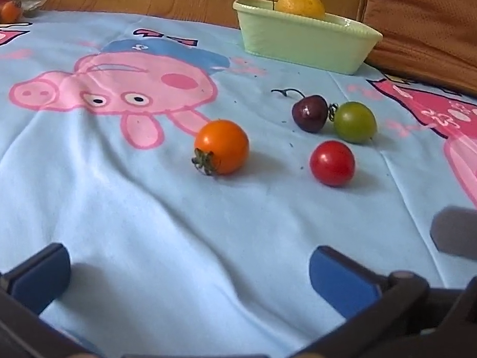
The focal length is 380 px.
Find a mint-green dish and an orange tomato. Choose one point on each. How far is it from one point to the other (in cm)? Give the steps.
Mint-green dish: pixel (332, 43), depth ≈ 38.1 cm
Orange tomato: pixel (221, 143), depth ≈ 20.2 cm
Difference across the image ≈ 17.8 cm
Depth difference = 38.1 − 20.2 = 17.9 cm
Straight-line distance = √(difference across the image² + depth difference²) = √(17.8² + 17.9²) = 25.2 cm
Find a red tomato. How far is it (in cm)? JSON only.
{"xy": [332, 159], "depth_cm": 20.6}
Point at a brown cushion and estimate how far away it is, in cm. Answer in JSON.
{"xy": [457, 22], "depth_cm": 51.3}
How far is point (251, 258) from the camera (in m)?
0.16
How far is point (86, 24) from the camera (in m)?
0.47
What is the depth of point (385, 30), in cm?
54.6
